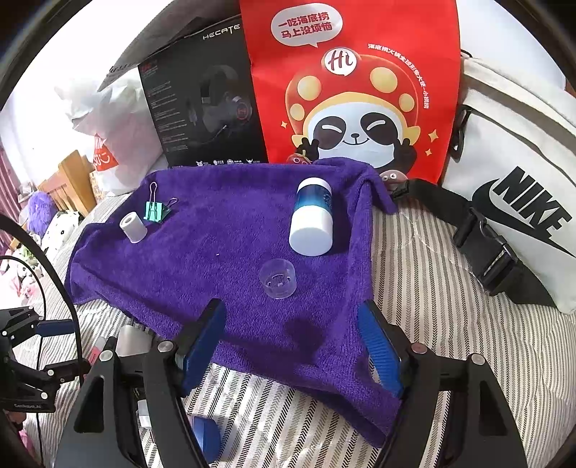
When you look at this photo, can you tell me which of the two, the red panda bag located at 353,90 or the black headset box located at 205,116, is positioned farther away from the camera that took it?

the black headset box

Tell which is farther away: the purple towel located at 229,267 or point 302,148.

point 302,148

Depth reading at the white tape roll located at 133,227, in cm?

22.6 cm

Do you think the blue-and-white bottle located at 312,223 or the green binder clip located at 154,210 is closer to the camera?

the blue-and-white bottle

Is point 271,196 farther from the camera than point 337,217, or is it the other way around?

point 271,196

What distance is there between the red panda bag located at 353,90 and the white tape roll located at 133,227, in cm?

29.9 cm

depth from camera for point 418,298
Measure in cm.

15.5 cm

